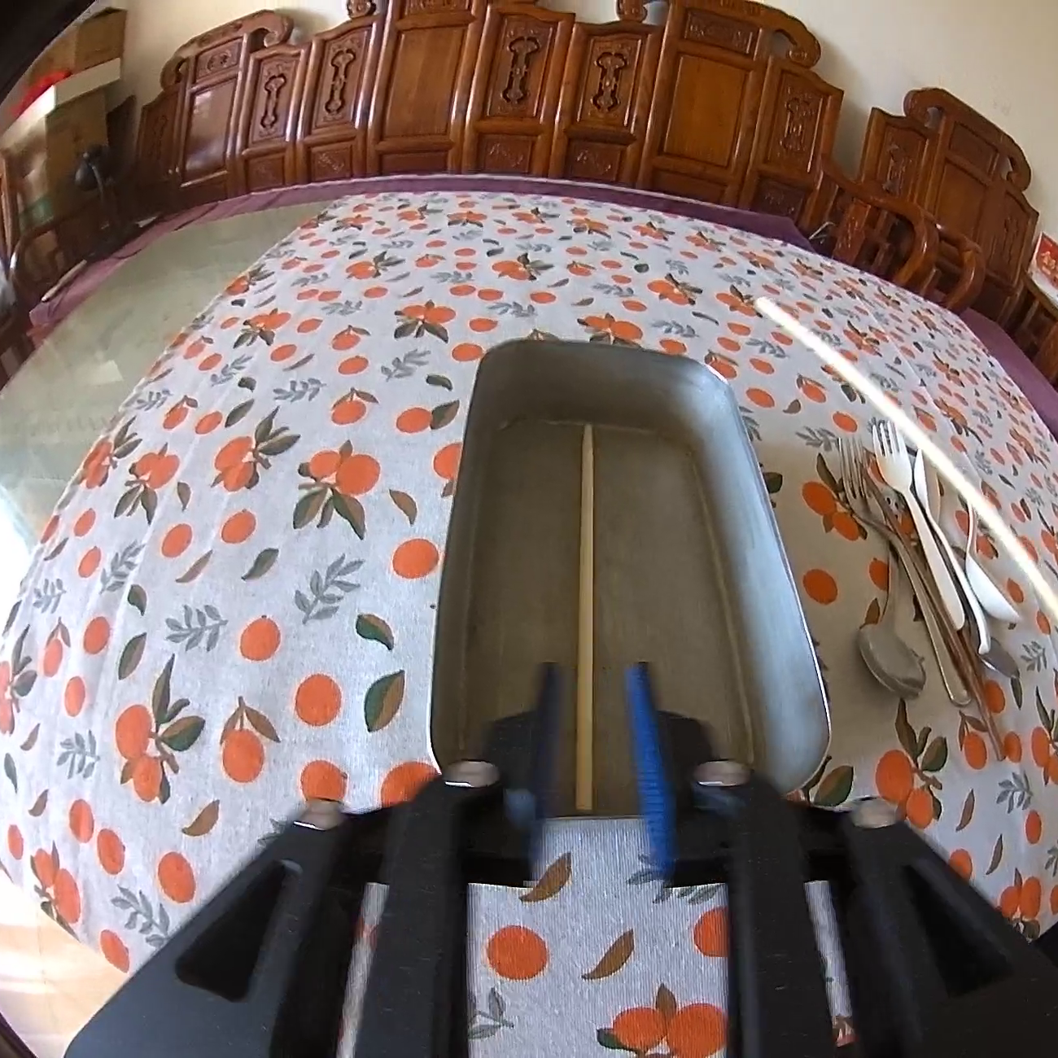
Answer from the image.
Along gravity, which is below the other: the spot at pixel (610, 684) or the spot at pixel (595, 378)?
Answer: spot at pixel (610, 684)
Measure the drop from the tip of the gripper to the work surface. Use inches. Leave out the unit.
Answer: 2.3
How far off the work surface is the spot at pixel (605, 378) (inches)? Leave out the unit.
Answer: 1.4
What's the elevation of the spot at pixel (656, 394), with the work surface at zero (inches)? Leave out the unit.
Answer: 1.2
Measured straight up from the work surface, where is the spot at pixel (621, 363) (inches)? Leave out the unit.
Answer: 1.8
